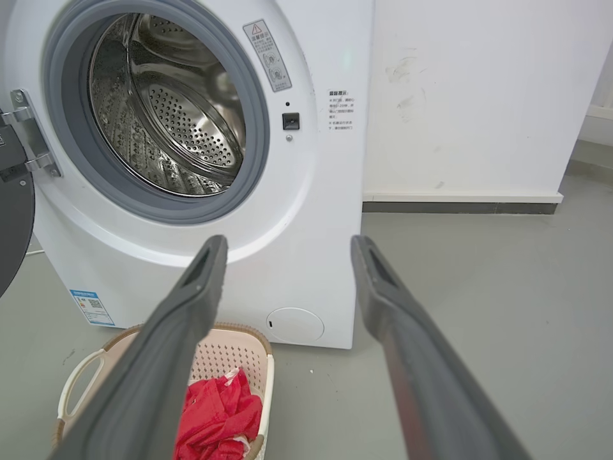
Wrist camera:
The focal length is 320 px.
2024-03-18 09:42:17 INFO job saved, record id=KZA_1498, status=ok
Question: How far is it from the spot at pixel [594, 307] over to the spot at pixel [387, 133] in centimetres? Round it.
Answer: 67 cm.

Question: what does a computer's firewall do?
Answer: filters network traffic

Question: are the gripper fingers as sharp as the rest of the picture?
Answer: no, the gripper fingers look blurry while the background is clearer.

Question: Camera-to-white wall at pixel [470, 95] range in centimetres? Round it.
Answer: 90 cm.

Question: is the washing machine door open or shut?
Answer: the washing machine door is wide open.

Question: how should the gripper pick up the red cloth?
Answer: pinch a fold of the red fabric gently from above and lift it slowly so it doesn't snag on the basket.

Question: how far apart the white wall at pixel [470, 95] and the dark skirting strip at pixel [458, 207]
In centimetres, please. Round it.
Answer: 36 cm.

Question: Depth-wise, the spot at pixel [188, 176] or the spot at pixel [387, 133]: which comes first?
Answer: The spot at pixel [188, 176].

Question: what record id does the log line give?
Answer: the record id is KZA_1498.

